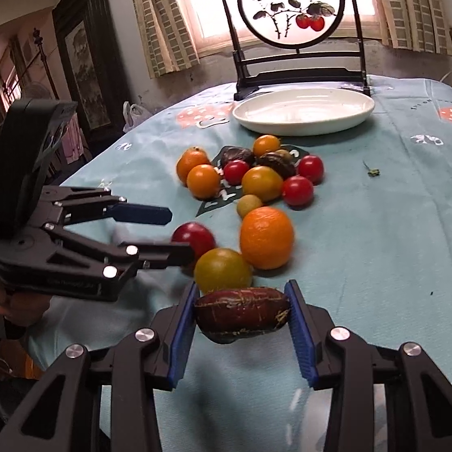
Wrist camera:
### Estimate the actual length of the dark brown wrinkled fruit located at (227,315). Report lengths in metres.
0.040 m

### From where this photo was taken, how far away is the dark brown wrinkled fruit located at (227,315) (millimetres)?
96 mm

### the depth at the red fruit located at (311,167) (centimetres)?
24.8 cm

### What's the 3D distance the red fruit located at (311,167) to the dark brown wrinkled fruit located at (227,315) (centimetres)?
19.5 cm

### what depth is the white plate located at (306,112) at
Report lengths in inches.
16.8 in

